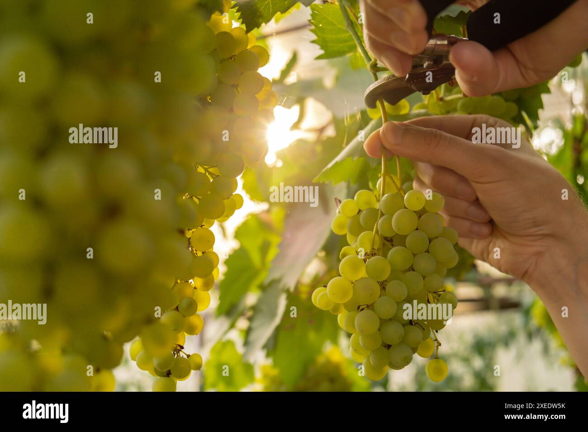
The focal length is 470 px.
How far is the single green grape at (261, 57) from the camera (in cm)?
48.2
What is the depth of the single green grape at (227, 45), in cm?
42.7
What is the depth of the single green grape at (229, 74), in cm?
42.7
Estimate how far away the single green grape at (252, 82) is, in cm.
43.5
